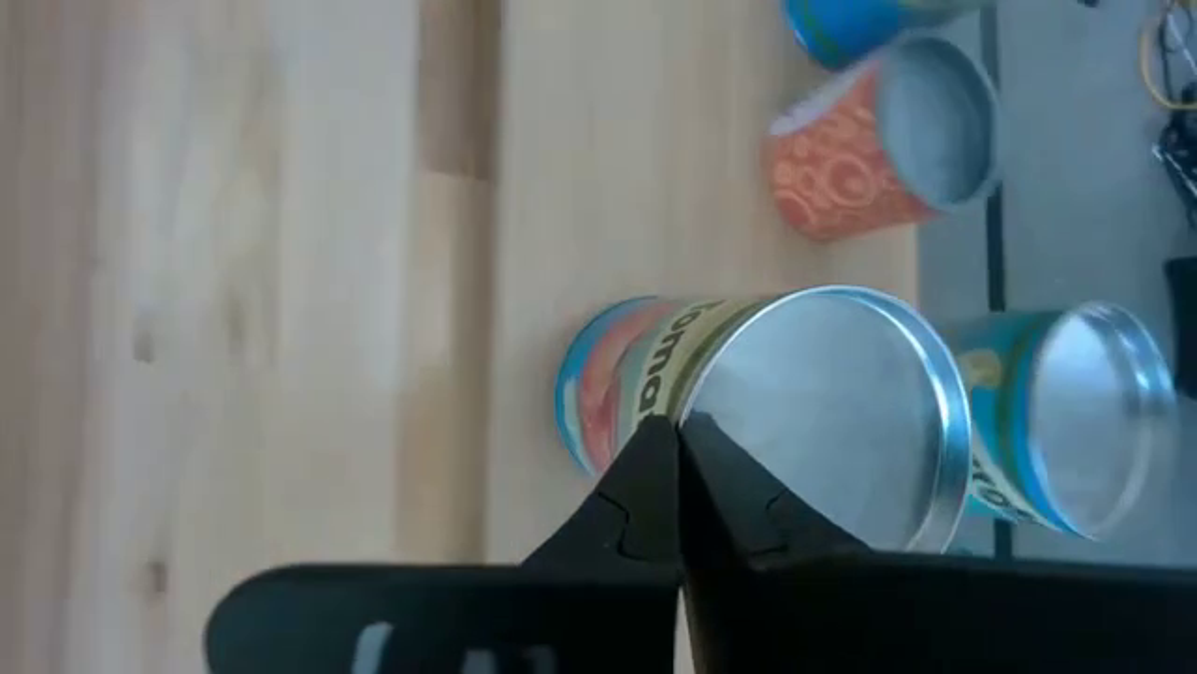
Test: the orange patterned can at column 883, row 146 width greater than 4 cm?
yes
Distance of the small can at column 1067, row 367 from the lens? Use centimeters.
17 cm
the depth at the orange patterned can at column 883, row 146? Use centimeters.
20 cm
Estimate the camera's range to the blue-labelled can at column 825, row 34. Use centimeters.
25 cm
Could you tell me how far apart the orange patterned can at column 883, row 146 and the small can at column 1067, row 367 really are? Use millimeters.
86 mm
